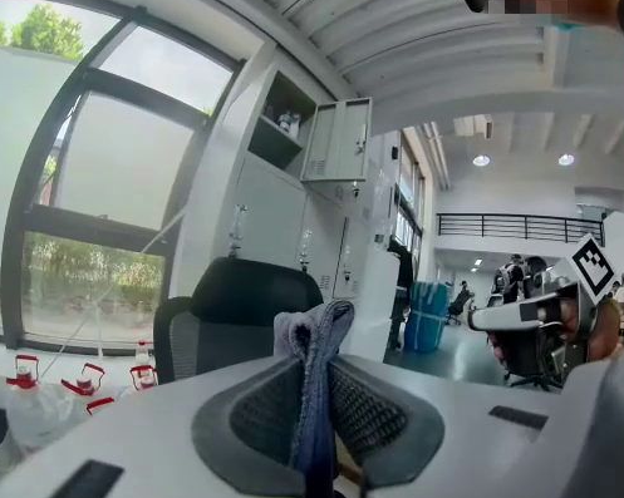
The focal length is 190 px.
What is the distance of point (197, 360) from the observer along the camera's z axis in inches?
15.86

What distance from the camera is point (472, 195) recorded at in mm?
5447

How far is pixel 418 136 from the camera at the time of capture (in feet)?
14.30

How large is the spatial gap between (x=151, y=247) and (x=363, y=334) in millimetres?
1377

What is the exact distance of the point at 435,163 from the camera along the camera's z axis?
5.43m

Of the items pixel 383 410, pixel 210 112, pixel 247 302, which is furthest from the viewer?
pixel 210 112

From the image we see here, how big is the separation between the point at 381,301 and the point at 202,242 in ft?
4.05

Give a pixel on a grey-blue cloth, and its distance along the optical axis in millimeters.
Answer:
[317, 359], 88 millimeters

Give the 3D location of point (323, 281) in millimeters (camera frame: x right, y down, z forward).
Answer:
(53, 152, 880)

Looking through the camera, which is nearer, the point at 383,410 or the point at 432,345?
the point at 383,410

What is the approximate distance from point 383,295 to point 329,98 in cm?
187.3

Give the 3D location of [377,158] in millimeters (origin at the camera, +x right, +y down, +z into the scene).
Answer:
(867, -1218, 2374)

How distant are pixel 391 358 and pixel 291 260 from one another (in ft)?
6.26

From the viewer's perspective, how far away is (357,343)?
43.69 inches

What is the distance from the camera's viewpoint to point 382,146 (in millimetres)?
2496

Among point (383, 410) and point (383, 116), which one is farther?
point (383, 116)

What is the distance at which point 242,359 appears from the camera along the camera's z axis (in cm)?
46.1

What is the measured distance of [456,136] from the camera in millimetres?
4466
